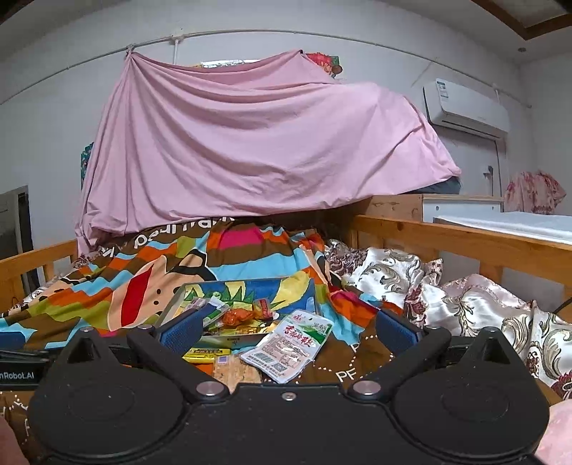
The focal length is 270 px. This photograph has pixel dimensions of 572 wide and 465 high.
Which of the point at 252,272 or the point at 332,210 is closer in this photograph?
the point at 252,272

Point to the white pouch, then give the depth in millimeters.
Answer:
(289, 348), 433 millimeters

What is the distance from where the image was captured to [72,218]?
112.4cm

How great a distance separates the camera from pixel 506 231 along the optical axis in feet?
1.197

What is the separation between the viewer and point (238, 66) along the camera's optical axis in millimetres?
1128

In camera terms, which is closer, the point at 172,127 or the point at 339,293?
the point at 339,293

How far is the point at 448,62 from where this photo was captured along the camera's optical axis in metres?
1.402

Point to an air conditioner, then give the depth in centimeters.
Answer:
[465,106], 127.2 centimeters

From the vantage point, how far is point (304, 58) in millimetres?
1203

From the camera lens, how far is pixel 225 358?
41.3 cm

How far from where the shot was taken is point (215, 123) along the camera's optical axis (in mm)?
983

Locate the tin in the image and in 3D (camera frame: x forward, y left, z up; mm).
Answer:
(172, 303), at (627, 299, -145)

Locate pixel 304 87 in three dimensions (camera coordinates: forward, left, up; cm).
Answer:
(93.0, -6.0, 63.4)

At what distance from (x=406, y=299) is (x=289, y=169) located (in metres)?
0.634

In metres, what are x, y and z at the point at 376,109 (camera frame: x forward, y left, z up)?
(0.886, -0.335, 0.524)

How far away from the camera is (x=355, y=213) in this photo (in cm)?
98.1

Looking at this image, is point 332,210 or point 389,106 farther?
point 332,210

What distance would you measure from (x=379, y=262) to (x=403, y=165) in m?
0.444

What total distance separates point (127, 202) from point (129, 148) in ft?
0.869

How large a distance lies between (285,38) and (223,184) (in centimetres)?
101.8
